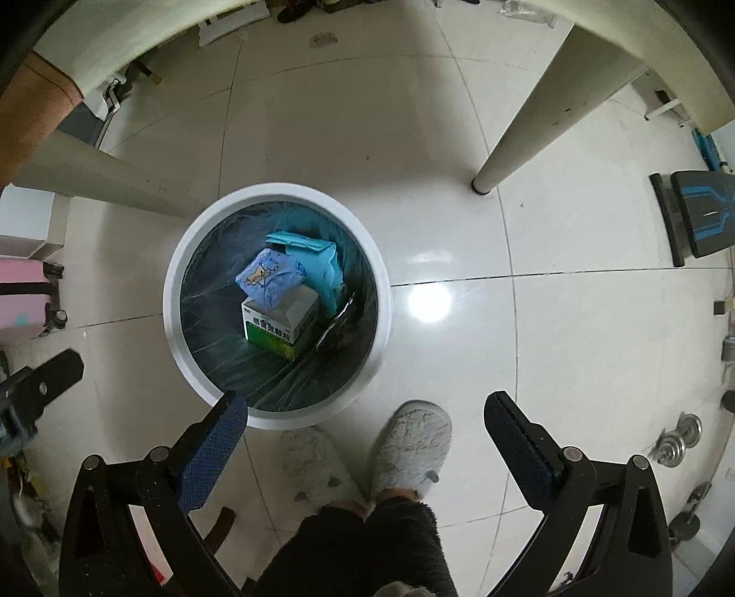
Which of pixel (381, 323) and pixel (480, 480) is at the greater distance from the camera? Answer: pixel (480, 480)
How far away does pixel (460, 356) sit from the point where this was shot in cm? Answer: 49
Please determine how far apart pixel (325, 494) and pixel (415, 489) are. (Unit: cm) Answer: 16
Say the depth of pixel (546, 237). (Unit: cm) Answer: 47
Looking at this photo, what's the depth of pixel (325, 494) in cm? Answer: 43
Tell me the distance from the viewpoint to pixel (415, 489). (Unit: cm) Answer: 44
